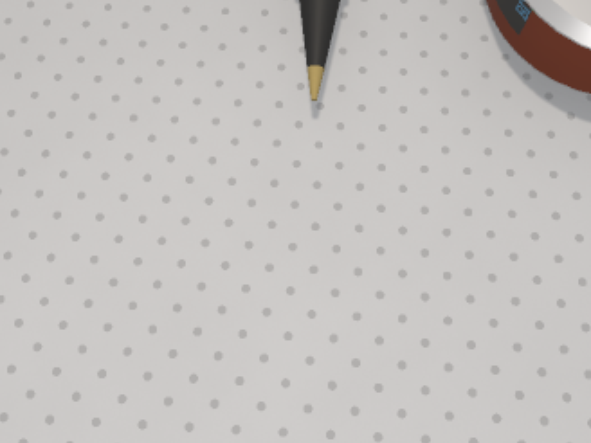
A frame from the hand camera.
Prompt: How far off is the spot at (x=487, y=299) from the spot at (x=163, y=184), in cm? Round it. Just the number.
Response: 11

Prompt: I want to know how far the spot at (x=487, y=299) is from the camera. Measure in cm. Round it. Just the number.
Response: 25

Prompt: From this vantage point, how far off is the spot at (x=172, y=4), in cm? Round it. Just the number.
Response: 28

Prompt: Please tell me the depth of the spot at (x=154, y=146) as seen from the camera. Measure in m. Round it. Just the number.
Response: 0.26

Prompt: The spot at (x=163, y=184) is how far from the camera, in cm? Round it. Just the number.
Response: 26

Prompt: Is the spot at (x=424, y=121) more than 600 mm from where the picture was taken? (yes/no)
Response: no

